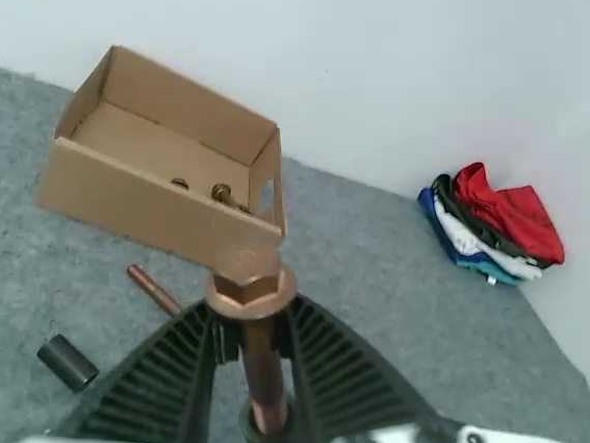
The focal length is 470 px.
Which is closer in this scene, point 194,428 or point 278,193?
point 194,428

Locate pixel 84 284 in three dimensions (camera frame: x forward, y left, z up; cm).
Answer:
(33.5, 15.1, -4.5)

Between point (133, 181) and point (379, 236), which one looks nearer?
point (133, 181)

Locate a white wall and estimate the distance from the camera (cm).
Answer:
(366, 53), 55.0 cm

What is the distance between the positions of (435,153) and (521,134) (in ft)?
0.46

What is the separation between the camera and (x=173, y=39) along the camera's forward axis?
1.556 feet

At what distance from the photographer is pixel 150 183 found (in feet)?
1.14

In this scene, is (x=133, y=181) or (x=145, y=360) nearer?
(x=145, y=360)

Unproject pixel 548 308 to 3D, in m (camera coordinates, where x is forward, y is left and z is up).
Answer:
(0.710, -0.375, -0.128)

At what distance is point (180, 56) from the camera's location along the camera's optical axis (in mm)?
490

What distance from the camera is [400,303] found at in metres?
0.54

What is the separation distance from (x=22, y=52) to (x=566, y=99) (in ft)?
2.30

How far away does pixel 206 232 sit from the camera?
1.253ft

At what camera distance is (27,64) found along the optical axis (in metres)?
0.45

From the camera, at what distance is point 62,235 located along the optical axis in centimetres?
35.3

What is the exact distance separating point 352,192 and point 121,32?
35.7cm

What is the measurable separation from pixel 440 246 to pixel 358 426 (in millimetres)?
652

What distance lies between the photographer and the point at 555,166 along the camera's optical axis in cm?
73.3
